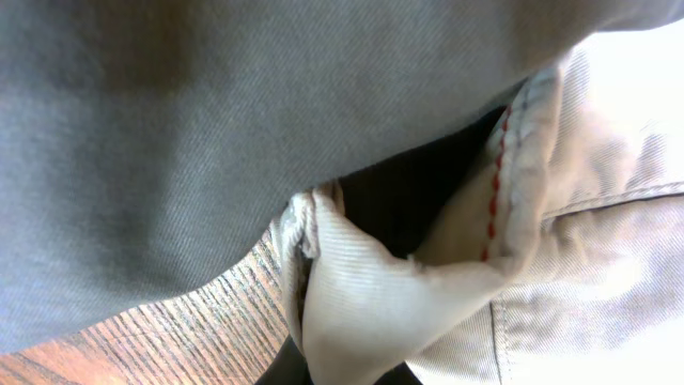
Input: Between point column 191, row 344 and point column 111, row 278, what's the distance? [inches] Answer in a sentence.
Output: Going straight from point column 191, row 344 to point column 111, row 278 covers 1.8 in.
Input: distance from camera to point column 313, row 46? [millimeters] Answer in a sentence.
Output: Point column 313, row 46 lies at roughly 63 mm from the camera.
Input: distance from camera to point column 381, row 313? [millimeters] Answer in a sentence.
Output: Along the camera's viewing axis, point column 381, row 313 is 67 mm out.
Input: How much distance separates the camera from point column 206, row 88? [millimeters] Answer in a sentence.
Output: In camera coordinates, point column 206, row 88 has a depth of 63 mm.
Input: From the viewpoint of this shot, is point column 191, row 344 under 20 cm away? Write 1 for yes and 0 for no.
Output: 1
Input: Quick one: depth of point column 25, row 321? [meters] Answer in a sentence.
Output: The z-distance from the camera to point column 25, row 321 is 0.071 m.
